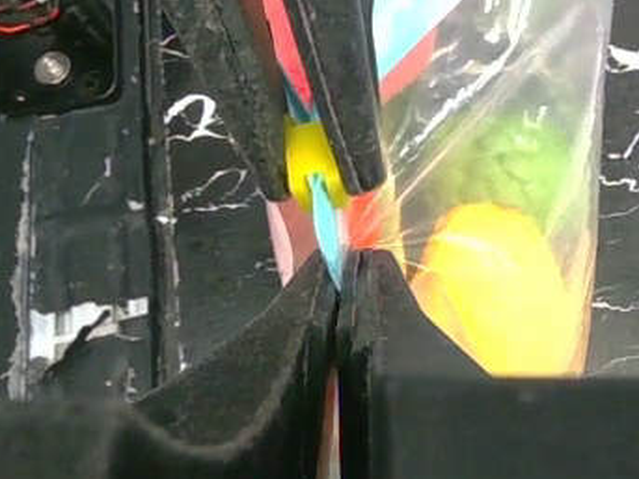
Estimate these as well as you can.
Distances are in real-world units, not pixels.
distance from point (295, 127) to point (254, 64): 0.014 m.
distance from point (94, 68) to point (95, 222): 0.088 m.
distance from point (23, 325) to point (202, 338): 0.092 m.
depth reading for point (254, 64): 0.112 m.
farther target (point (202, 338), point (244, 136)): Point (202, 338).
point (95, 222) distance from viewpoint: 0.430 m.
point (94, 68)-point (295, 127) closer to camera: Point (295, 127).
